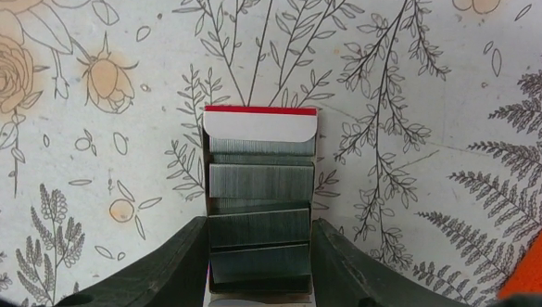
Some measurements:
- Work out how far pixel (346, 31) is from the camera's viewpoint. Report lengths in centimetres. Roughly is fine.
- 14 cm
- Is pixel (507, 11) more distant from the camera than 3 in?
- yes
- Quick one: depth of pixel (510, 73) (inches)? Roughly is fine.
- 6 in
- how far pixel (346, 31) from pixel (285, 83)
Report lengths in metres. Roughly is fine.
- 0.03 m
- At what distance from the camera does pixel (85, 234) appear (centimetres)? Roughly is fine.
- 15 cm
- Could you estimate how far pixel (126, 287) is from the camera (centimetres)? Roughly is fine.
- 8 cm
